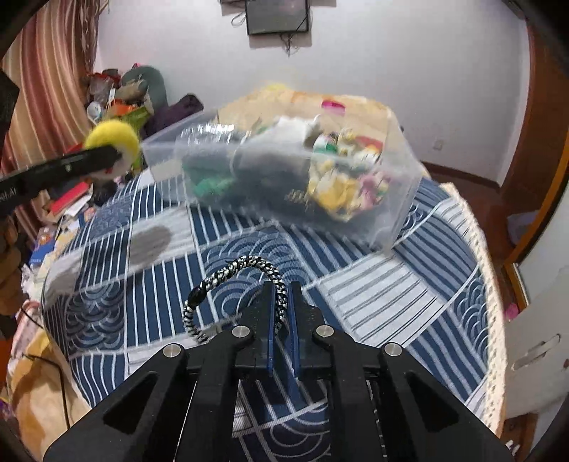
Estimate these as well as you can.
Input: For this image, determine the depth of the bin at (x=395, y=227). [cm] Number only.
Output: 14.6
Input: the depth at the ball at (x=114, y=139), in cm? Number only.
Output: 10.8
Input: how much behind pixel (x=179, y=252) is pixel (x=440, y=122)
[cm] Number only.
Output: 95.8
Input: Depth of pixel (x=177, y=336) from the viewer, in cm? Number only.
Output: 12.4
Input: What's the depth to pixel (x=418, y=210), in cm? Number only.
Output: 19.1
